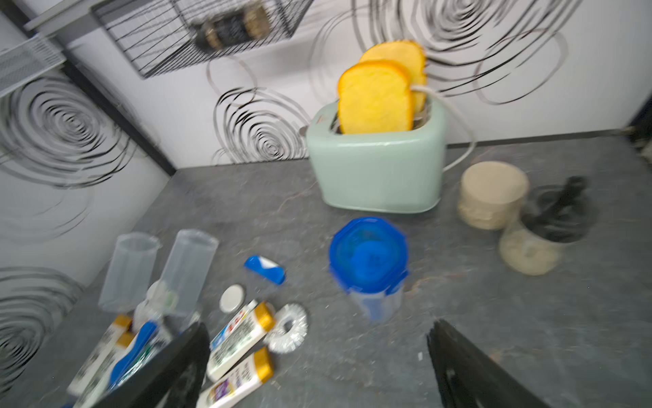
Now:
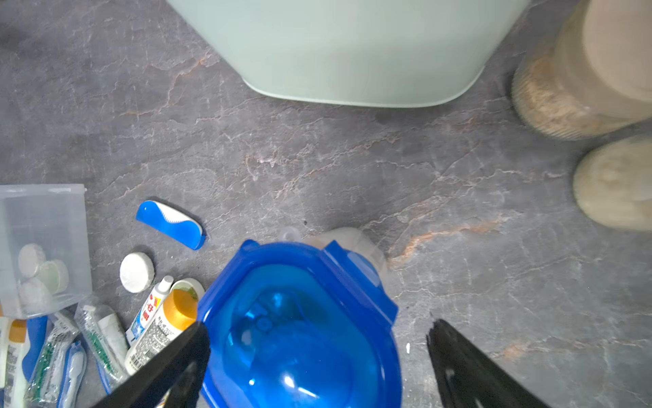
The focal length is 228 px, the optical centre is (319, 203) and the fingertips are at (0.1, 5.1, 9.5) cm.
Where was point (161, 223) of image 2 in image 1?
[259, 269]
